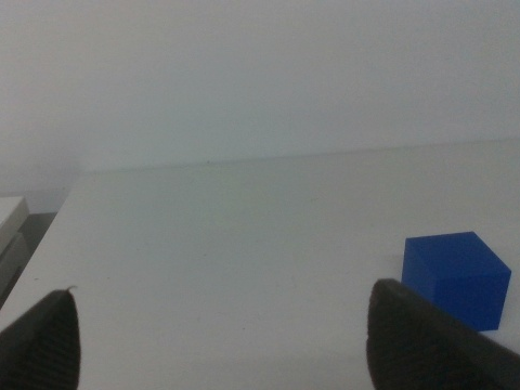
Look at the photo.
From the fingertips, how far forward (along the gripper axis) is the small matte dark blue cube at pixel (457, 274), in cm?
Close to 17.6 cm.
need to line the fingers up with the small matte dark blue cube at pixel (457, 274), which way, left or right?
Right.
